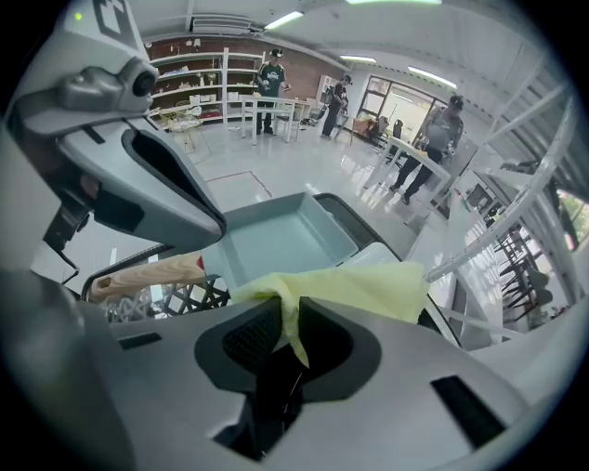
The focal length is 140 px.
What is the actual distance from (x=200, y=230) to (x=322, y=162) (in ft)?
7.810

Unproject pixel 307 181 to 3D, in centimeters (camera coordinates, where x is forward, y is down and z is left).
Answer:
(163.7, -65.8, -15.5)

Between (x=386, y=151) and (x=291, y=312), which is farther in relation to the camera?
(x=386, y=151)

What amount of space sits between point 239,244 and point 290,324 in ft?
0.525

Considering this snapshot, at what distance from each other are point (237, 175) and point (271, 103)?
6.067 ft

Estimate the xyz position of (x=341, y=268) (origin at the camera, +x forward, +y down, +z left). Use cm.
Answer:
(13.5, 3.4, -4.7)

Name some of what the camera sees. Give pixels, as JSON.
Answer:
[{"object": "wooden handle", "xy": [148, 277]}]

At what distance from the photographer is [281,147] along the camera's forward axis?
2186 mm

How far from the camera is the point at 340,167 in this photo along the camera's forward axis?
2.074m

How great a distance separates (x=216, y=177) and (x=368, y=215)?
1.759 meters

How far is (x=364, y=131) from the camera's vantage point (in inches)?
137.29

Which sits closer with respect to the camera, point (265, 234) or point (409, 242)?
point (265, 234)

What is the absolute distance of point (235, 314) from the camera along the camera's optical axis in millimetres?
71

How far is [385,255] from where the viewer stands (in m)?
0.163

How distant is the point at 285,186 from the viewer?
4.926 feet

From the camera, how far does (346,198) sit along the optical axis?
1.573m

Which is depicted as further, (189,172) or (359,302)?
(359,302)

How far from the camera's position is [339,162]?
2.212m
